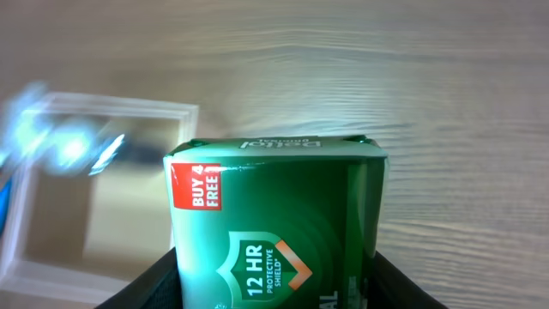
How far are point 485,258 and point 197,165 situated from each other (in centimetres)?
38.3

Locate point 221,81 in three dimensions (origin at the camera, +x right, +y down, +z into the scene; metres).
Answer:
(-0.069, -0.098, 0.384)

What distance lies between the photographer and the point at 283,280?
0.221 feet

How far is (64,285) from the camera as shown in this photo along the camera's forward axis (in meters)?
0.388

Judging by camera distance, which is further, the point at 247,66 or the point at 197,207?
the point at 247,66

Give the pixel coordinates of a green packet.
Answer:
[274,224]

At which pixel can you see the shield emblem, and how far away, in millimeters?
[261,275], 67 millimeters

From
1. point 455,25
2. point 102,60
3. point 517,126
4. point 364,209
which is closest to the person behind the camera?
point 364,209

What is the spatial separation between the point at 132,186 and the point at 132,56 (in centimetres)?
19.2

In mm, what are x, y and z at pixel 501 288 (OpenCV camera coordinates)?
(259, 153, 311)

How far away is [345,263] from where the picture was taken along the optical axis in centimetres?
6.6

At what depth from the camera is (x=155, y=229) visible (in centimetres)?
37.7

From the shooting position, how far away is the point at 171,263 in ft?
0.240

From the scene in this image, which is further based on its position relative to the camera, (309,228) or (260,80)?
(260,80)

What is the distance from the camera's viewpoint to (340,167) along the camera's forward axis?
6.2cm

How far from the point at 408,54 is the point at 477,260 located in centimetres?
25.9

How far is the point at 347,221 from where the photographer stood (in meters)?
0.064

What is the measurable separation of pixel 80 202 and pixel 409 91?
47.5 cm

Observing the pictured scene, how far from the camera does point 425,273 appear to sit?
32.4 cm
